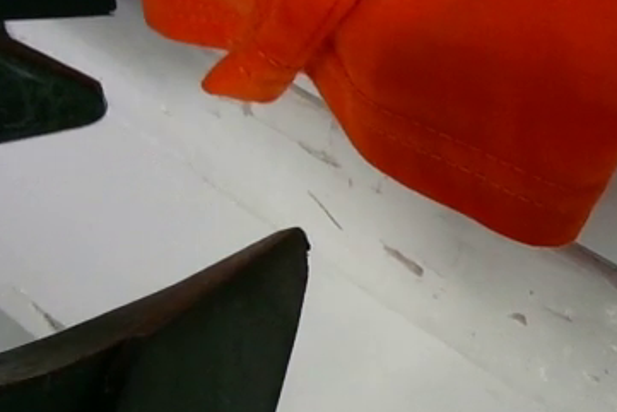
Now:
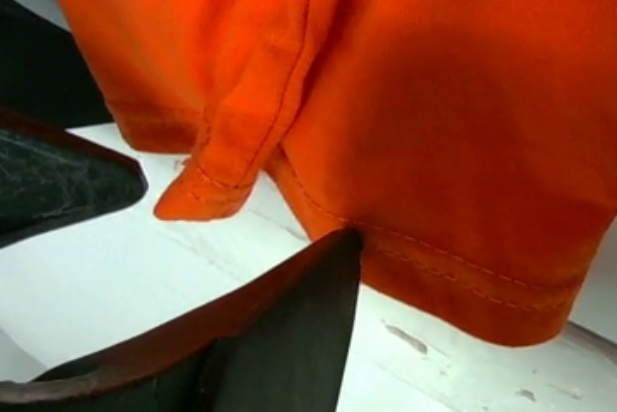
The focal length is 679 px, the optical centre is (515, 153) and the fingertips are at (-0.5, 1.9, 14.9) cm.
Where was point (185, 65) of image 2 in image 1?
out of view
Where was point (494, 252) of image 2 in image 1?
[527, 152]
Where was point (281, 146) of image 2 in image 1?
[332, 35]
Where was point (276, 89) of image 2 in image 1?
out of view
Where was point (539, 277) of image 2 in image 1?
[566, 180]
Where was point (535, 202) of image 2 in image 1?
[571, 106]
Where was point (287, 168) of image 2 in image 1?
[333, 60]
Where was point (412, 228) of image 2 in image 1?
[450, 126]
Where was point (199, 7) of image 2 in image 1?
out of view
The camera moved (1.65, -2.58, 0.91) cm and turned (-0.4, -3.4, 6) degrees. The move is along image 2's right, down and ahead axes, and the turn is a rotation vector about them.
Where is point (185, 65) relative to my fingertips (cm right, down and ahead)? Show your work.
Same point in image 1: out of view, so can't triangulate
Depth by eye ≈ 17.4 cm
Right of the camera ≈ -8.6 cm
Down from the camera ≈ -2.3 cm
Offset = (right, down, depth) - fingertips = (-8.6, -2.3, 17.4) - (-0.5, 1.9, 14.9) = (-8.1, -4.2, 2.5) cm
Between the fingers? no
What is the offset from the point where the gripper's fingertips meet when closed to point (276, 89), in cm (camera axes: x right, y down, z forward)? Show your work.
Same point in image 1: out of view, so can't triangulate
Depth by eye ≈ 14.2 cm
Right of the camera = (x - centre x) * depth / focal length = (276 - 515) * 14.2 / 679 = -5.0 cm
Down from the camera = (y - centre y) * depth / focal length = (89 - 153) * 14.2 / 679 = -1.3 cm
Offset = (right, down, depth) - fingertips = (-5.0, -1.3, 14.2) - (-0.5, 1.9, 14.9) = (-4.5, -3.2, -0.7) cm
Between the fingers? no
